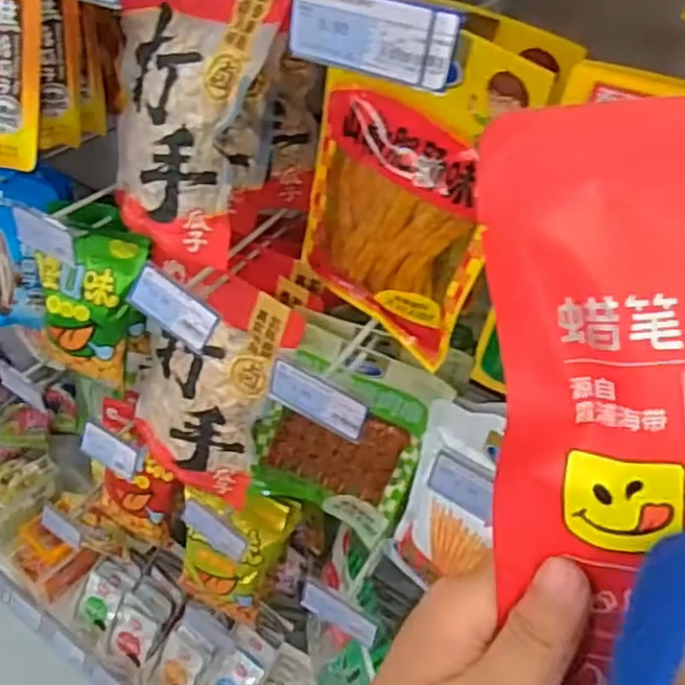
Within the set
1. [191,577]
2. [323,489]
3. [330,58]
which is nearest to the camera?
[330,58]

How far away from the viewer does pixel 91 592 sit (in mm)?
1274

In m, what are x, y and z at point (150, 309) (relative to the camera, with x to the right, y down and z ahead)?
(-0.166, -0.028, 0.604)

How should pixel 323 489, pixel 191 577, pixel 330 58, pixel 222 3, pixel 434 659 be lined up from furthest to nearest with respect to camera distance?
pixel 191 577, pixel 323 489, pixel 222 3, pixel 330 58, pixel 434 659

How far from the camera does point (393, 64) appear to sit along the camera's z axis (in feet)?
1.184

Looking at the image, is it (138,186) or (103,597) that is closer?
(138,186)

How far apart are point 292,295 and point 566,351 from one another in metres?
0.505

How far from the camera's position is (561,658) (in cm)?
21.7

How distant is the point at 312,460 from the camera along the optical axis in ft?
2.589

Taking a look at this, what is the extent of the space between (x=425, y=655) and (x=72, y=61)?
23.35 inches

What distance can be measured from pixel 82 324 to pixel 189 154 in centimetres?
25.8

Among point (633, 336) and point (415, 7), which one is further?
point (415, 7)

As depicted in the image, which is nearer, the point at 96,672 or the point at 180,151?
the point at 180,151

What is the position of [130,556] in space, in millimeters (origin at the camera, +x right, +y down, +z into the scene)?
(-374, 372, 1266)

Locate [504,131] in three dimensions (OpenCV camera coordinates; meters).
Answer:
(0.039, -0.053, 0.182)

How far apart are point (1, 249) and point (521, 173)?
2.514ft

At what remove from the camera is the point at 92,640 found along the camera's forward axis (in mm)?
1286

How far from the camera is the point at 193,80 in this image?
562 mm

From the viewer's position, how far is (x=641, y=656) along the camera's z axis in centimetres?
19.8

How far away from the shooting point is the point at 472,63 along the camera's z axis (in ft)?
1.518

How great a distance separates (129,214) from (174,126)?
116 mm

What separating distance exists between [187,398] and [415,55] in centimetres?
47.0

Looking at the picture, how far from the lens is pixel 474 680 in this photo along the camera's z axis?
0.714 ft
